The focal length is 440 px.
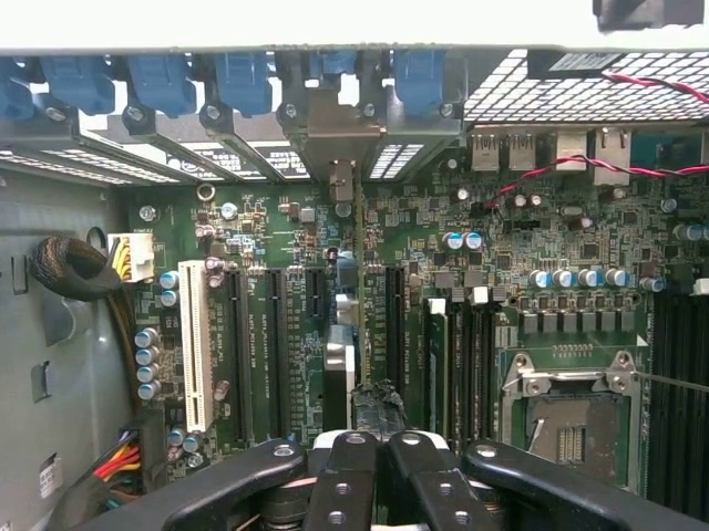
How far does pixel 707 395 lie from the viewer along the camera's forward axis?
235 millimetres

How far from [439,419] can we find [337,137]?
0.529ft

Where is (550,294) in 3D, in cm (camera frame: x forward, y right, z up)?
(22.9, 10.4, -1.3)

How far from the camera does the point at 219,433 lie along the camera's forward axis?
232 mm

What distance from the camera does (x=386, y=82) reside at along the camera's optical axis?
0.112 m

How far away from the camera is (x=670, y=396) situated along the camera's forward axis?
234 mm

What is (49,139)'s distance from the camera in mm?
114

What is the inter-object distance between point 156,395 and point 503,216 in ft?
0.668

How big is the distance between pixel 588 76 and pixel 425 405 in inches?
6.97

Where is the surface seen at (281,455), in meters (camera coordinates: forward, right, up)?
(0.096, -0.016, -0.041)

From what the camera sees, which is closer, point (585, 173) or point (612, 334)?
point (585, 173)

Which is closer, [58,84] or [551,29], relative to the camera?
[551,29]

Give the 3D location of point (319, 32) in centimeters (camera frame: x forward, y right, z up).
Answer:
(7.3, -0.6, 4.0)

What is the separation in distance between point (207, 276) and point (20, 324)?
0.082 meters

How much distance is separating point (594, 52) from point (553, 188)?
0.523ft

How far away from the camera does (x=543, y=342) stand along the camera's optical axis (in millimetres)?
232

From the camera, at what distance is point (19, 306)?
158mm

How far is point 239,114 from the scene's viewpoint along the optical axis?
113 millimetres

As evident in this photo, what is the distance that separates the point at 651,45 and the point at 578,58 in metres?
0.013

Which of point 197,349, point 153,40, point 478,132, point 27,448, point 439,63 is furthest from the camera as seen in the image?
point 197,349

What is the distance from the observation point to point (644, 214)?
0.228 metres

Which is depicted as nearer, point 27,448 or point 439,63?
point 439,63

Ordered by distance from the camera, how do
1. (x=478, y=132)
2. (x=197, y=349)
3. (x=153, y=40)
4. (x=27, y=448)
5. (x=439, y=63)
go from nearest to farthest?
(x=153, y=40), (x=439, y=63), (x=27, y=448), (x=478, y=132), (x=197, y=349)
